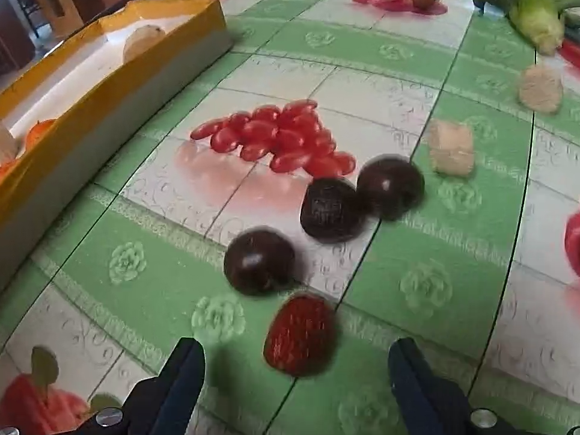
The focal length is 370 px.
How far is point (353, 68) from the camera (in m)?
0.21
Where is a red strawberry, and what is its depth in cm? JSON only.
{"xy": [300, 334], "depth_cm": 11.6}
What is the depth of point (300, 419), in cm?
11.6
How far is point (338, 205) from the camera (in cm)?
13.8
